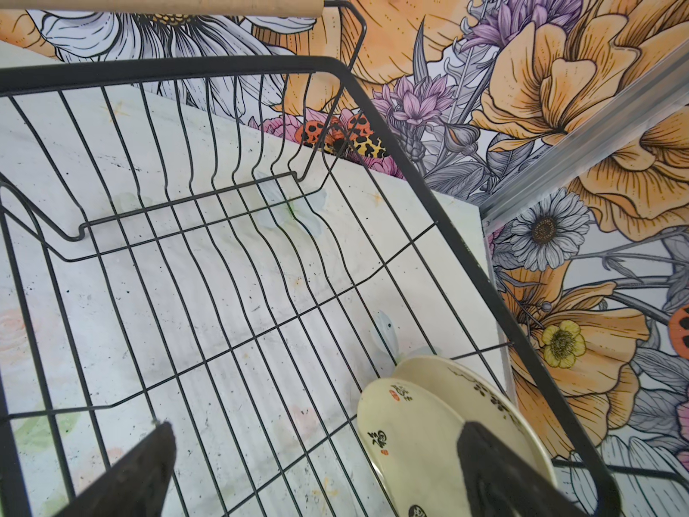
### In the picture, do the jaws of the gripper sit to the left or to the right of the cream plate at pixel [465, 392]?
Left.

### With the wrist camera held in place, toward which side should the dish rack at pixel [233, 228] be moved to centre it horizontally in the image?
Right.

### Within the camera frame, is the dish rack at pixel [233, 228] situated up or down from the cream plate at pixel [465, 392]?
Up.

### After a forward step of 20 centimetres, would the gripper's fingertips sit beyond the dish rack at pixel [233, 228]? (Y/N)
N.

